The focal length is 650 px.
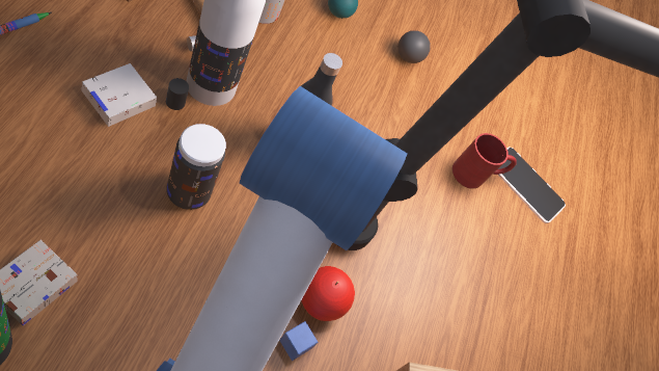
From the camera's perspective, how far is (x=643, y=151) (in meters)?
1.451

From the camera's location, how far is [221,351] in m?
0.385

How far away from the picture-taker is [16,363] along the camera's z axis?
0.857 m

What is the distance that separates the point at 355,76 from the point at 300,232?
0.956 metres

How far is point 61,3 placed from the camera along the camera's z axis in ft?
3.769

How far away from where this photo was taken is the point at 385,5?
1.415 meters

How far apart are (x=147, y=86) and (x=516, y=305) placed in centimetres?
73.1

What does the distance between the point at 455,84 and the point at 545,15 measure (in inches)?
6.49

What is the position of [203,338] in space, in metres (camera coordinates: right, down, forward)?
(-0.074, 0.089, 0.390)

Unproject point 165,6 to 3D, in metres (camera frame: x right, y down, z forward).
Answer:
(-0.306, -0.333, 1.219)

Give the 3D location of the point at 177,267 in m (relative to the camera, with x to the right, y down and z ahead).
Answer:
(-0.225, 0.121, 0.984)

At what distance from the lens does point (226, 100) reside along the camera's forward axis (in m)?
1.147

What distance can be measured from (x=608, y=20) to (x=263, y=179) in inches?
19.19

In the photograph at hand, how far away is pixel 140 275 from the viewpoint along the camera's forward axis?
96.1 centimetres

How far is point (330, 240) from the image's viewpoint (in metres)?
0.371

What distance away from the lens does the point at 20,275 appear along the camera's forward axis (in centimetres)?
88.1
